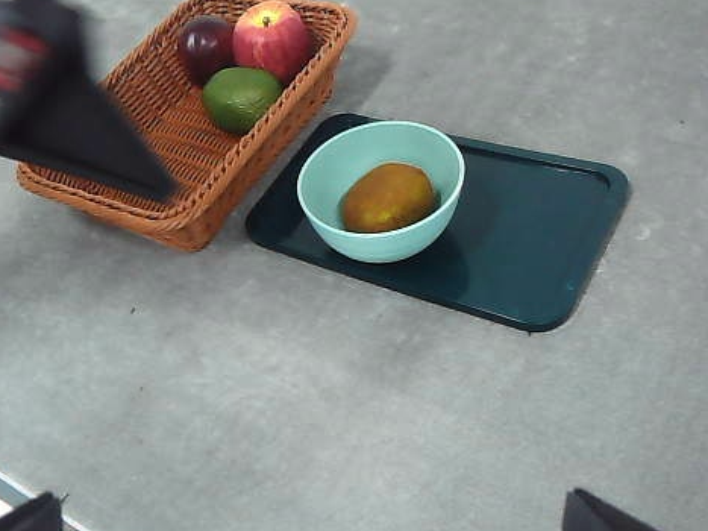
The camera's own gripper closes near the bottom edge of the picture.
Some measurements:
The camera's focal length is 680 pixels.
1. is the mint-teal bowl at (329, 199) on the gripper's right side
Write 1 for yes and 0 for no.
1
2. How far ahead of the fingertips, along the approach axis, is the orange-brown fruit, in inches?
About 15.4 inches.
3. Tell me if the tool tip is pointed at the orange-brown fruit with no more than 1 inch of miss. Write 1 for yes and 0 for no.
0
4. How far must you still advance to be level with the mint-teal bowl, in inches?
About 16.9 inches.
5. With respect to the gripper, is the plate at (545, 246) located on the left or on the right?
Right.
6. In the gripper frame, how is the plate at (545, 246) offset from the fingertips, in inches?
6.6 inches to the right; 1.5 inches down; 15.1 inches forward.
